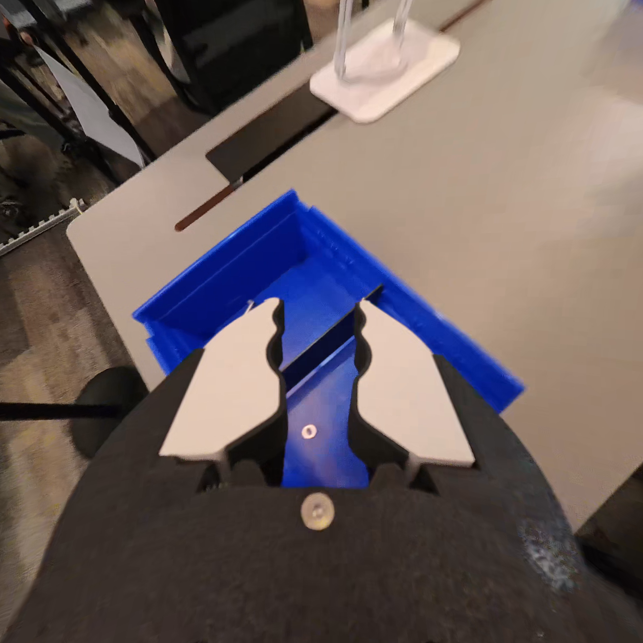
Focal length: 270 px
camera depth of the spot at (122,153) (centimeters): 140
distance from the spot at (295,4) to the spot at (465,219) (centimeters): 119
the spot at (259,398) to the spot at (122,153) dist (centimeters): 187
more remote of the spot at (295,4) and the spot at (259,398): spot at (295,4)
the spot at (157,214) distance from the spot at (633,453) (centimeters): 67
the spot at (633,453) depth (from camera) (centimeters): 26
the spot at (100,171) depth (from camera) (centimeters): 166
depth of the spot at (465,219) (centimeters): 36
